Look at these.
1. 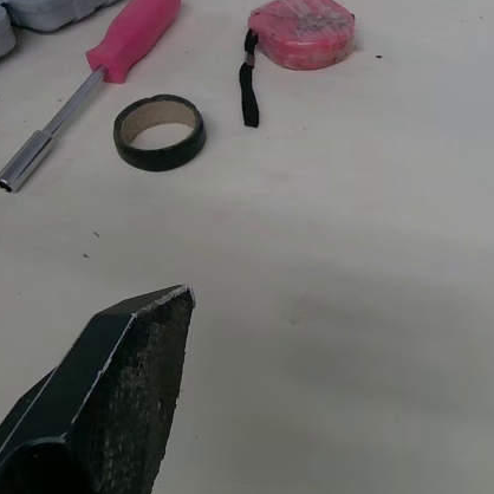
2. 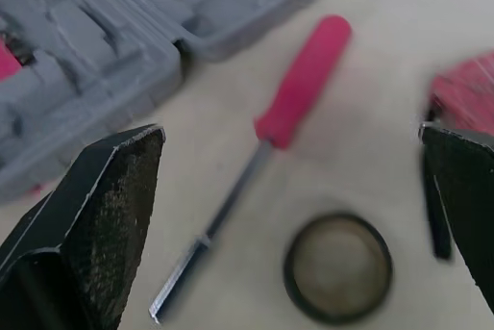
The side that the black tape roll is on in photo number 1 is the left.
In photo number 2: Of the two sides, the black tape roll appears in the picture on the right.
